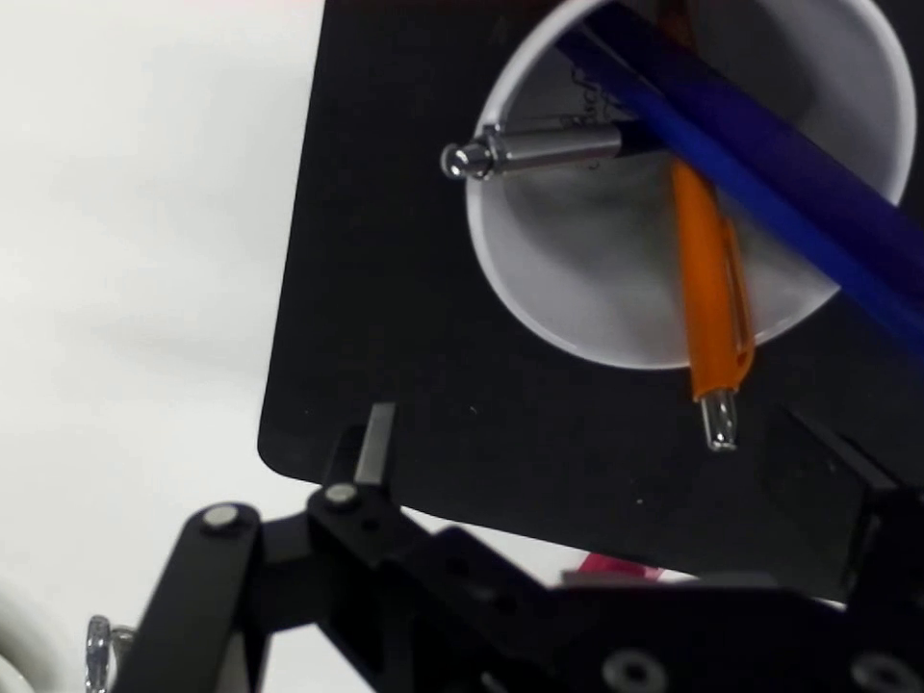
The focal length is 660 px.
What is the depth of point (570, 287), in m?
0.173
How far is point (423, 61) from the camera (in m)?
0.219
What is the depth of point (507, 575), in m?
0.090
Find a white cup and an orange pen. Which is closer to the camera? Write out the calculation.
White cup: pixel (570, 224), depth: about 20.1 cm
Orange pen: pixel (711, 268), depth: about 15.4 cm
Compare the depths: 15.4 < 20.1
Closer to the camera: orange pen
